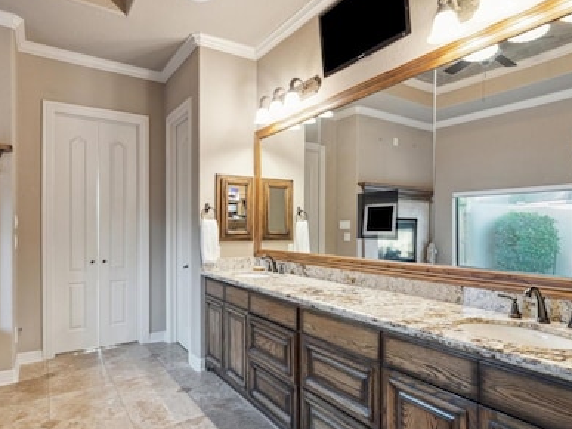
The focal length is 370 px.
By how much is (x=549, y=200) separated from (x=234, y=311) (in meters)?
1.94

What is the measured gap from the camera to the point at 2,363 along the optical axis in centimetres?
278

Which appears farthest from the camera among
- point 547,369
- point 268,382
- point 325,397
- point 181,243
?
point 181,243

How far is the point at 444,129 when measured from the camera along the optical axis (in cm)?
203

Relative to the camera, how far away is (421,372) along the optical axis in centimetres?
139

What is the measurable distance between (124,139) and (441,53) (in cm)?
310

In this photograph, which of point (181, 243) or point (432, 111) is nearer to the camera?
point (432, 111)

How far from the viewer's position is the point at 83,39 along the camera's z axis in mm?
3289

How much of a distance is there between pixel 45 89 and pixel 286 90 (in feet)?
7.47

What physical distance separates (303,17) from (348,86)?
29.6 inches

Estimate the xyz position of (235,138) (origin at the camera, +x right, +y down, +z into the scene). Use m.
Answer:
(-0.46, -0.67, 3.34)

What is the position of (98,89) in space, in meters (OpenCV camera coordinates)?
(-1.88, -1.24, 3.71)

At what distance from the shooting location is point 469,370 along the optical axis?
125 centimetres

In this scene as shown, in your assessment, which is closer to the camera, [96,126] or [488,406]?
[488,406]

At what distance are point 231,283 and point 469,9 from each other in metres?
2.10

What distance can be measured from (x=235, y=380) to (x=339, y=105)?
207 cm

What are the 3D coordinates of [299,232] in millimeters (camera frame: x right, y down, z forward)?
(100, 159, 3052)

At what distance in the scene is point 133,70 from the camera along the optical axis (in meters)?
3.87

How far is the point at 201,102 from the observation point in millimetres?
3174

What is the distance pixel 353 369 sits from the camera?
167cm

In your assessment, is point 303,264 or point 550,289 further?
point 303,264

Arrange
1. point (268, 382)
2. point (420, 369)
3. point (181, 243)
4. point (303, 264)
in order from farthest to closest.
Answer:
point (181, 243), point (303, 264), point (268, 382), point (420, 369)

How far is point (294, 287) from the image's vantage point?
2351 millimetres
